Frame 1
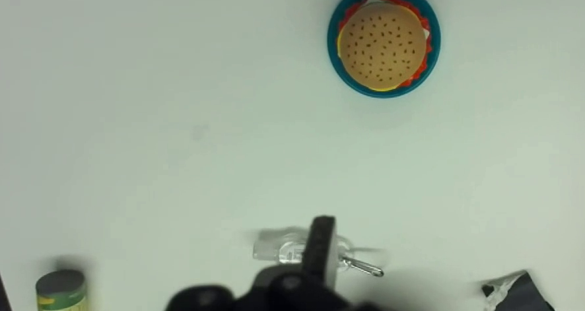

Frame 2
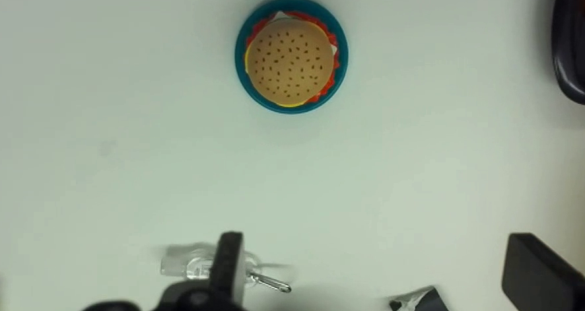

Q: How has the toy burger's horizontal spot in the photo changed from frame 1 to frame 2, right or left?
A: left
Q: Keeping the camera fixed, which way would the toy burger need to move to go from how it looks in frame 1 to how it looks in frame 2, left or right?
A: left
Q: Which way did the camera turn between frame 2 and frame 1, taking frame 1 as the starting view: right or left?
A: right
